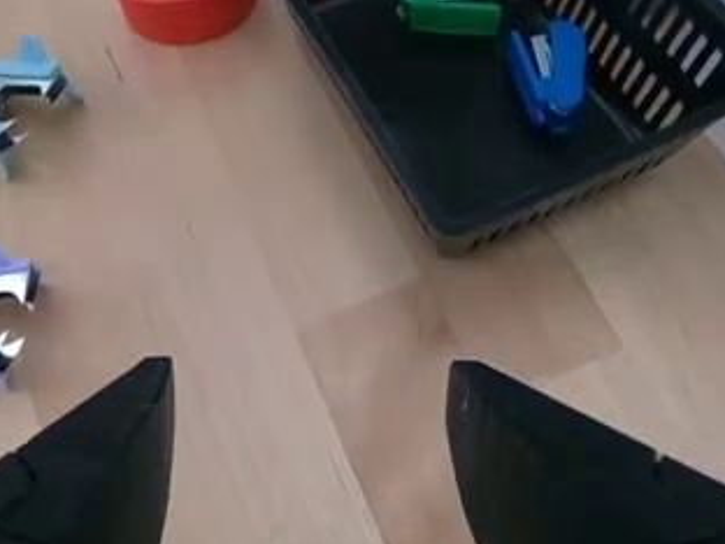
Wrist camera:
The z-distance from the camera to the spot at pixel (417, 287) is 10 in.
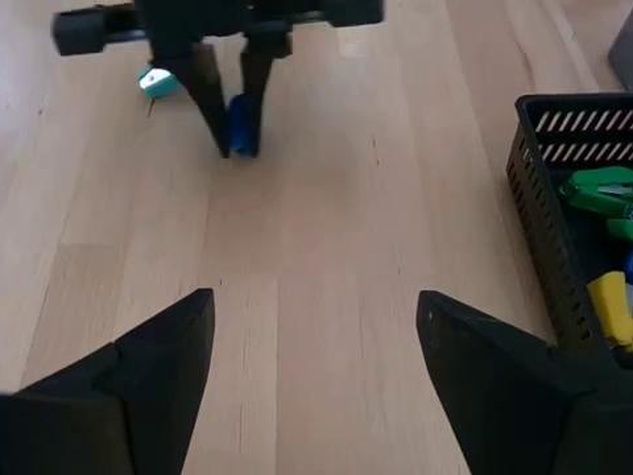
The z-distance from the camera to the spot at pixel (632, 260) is 10 in.
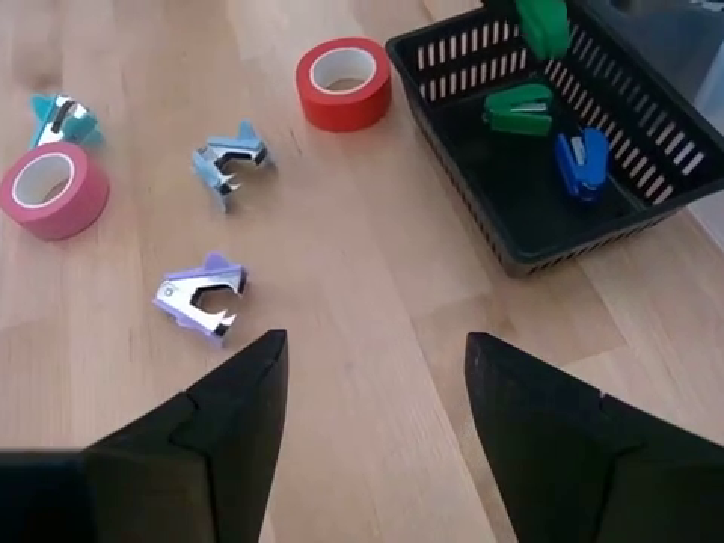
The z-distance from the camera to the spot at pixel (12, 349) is 11 in.
